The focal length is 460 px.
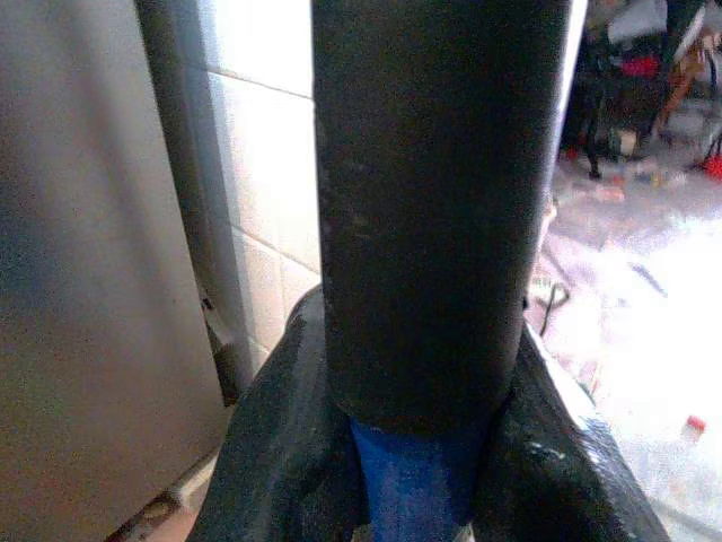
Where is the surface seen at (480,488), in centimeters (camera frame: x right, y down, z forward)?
(1.8, 3.3, 6.7)

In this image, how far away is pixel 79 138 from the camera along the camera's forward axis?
464mm

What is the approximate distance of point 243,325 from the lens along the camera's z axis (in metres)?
0.795

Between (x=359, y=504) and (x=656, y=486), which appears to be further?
(x=656, y=486)

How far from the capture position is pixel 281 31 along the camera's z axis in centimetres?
45.3

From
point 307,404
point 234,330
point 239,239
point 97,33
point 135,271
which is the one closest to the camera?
point 307,404

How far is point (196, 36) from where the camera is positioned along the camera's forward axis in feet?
1.791

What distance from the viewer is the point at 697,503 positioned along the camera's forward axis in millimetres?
854

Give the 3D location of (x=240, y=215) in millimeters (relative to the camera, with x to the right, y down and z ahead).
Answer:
(-170, -69, 649)

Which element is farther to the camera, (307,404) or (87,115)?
(87,115)

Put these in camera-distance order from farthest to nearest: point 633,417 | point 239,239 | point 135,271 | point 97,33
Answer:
point 633,417, point 239,239, point 135,271, point 97,33

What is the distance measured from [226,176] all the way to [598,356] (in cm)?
99.9

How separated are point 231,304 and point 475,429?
76.0cm

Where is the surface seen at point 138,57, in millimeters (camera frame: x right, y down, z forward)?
(-232, -215, 476)

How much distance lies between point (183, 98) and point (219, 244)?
222mm

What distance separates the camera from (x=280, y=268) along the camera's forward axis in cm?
63.5

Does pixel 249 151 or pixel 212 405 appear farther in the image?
pixel 212 405

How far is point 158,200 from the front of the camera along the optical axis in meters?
0.553

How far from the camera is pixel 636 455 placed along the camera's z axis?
92.4 centimetres

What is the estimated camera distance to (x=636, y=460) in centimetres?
91.4

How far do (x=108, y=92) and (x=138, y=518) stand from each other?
2.258 ft

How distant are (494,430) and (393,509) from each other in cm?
1.9

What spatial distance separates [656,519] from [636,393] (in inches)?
47.07
